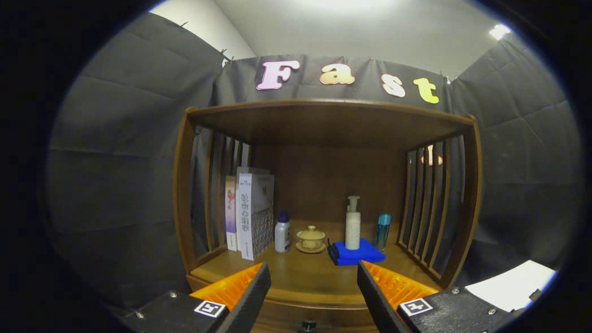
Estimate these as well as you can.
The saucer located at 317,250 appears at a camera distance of 0.459 m.
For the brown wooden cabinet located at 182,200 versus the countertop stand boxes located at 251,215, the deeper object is the countertop stand boxes.
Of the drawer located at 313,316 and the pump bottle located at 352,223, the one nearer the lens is the drawer.
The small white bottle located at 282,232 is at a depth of 0.459 m.
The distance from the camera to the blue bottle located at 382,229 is 0.446 m.
